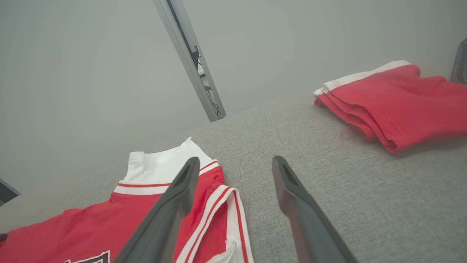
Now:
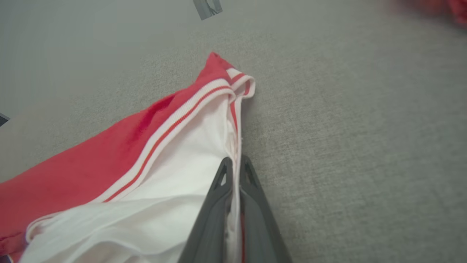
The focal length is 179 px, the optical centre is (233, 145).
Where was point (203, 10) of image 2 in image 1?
[208, 108]
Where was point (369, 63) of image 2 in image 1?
[332, 181]
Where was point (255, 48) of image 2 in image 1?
[252, 160]
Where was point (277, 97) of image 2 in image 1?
[270, 205]
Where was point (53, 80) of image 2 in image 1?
[69, 157]
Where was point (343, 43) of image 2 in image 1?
[313, 163]
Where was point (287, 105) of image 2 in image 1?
[277, 212]
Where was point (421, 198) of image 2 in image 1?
out of view
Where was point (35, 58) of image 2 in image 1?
[58, 139]
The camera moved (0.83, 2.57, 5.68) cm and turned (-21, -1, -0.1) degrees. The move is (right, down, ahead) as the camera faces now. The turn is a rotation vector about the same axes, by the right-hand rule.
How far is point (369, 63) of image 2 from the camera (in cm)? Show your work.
Same point in image 1: (332, 181)
Lens distortion: small
With the camera's turn undone = (332, 181) rotated by (21, 1, 0.1) degrees = (336, 115)
Disparity in y = 115 - 63 = 52 px
Pixels from centre = 115 - 145 = -30 px
Depth = (focal length * move down - pixels from centre * move ahead) / disparity = (179 * 2.57 - (-30) * 5.68) / 52 = (460.03 - (-170.4)) / 52 = 630.43 / 52 = 12.1 cm
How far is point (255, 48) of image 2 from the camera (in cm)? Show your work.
Same point in image 1: (252, 160)
Lens distortion: small
With the camera's turn undone = (252, 160) rotated by (21, 1, 0.1) degrees = (256, 93)
Disparity in y = 93 - 48 = 45 px
Pixels from centre = 93 - 145 = -52 px
Depth = (focal length * move down - pixels from centre * move ahead) / disparity = (179 * 2.57 - (-52) * 5.68) / 45 = (460.03 - (-295.36)) / 45 = 755.39 / 45 = 16.8 cm
